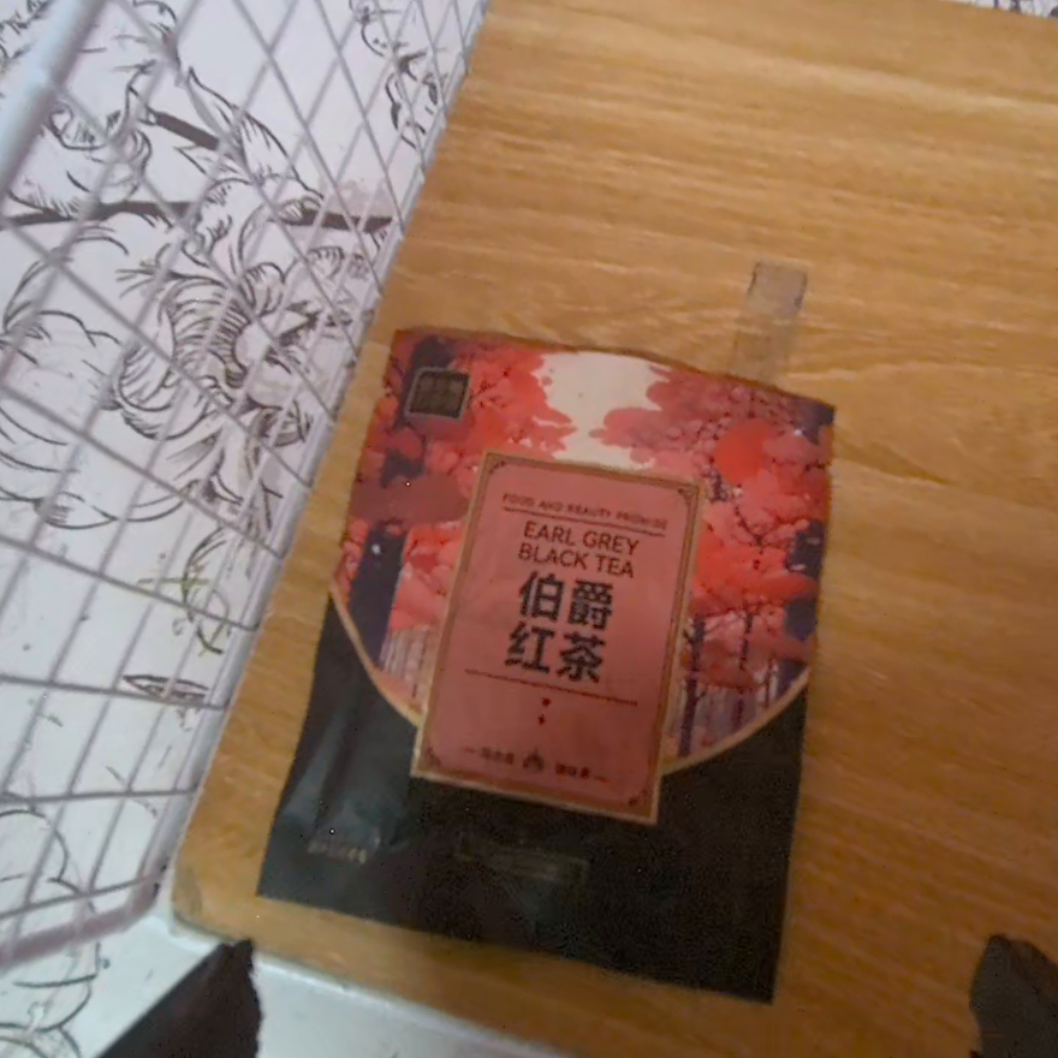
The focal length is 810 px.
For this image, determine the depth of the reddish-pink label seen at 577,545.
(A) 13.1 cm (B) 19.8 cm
(A)
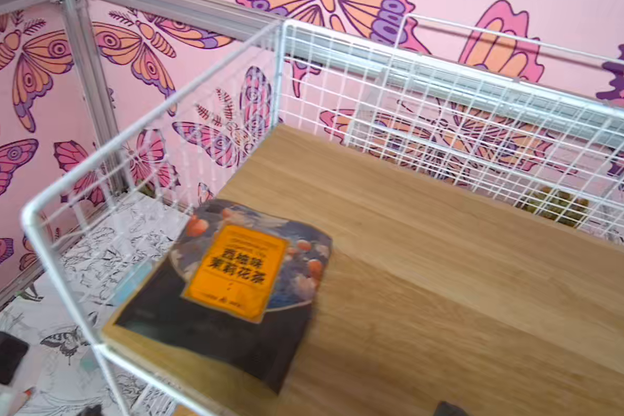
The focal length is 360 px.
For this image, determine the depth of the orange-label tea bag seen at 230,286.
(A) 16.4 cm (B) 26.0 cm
(A)
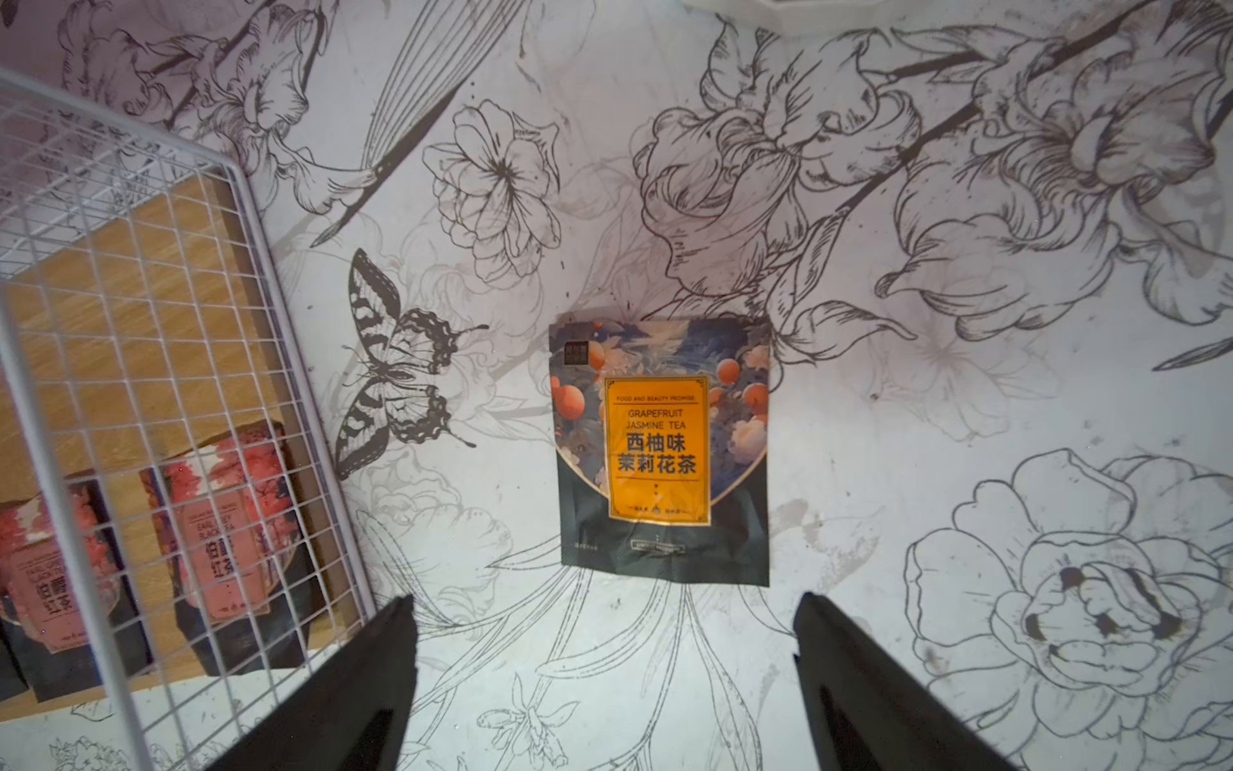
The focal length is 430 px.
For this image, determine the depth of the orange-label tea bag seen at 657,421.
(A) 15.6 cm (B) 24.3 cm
(A)
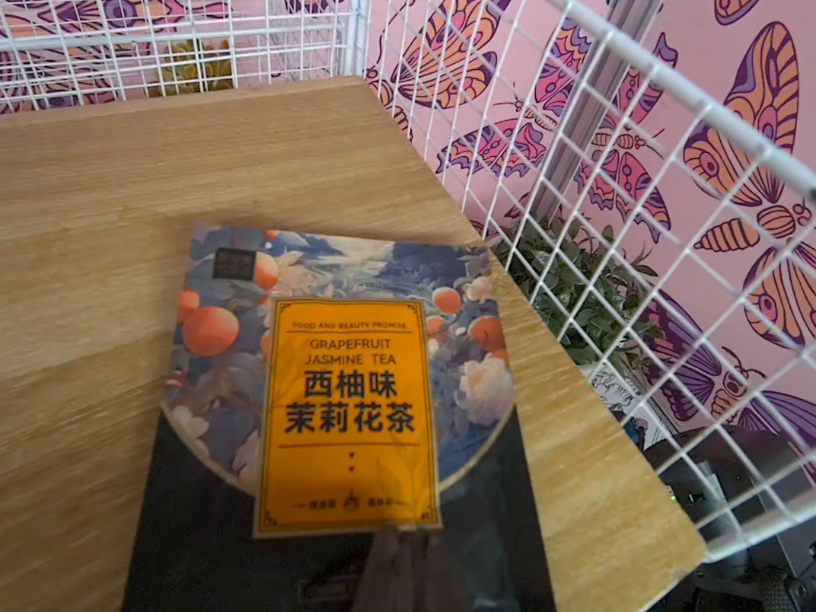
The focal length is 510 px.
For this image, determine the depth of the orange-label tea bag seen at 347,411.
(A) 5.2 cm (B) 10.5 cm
(B)
